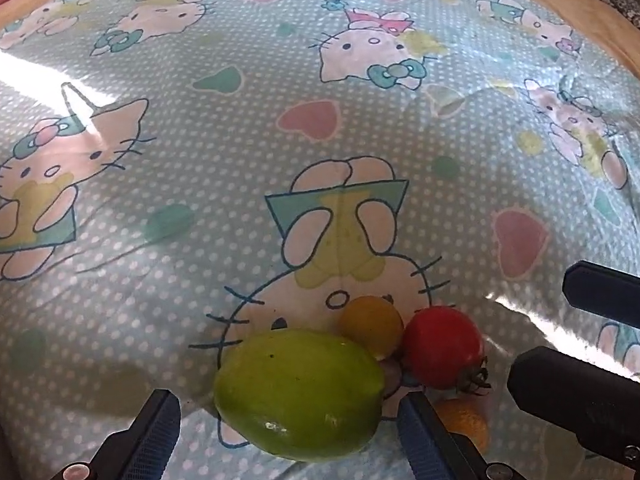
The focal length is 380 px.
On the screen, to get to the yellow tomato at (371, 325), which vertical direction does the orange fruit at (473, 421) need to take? up
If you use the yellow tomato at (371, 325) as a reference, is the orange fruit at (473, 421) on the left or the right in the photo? right
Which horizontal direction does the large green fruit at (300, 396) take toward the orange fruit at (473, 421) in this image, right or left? right
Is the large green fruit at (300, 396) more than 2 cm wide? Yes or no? yes
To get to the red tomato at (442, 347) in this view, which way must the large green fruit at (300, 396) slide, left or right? right
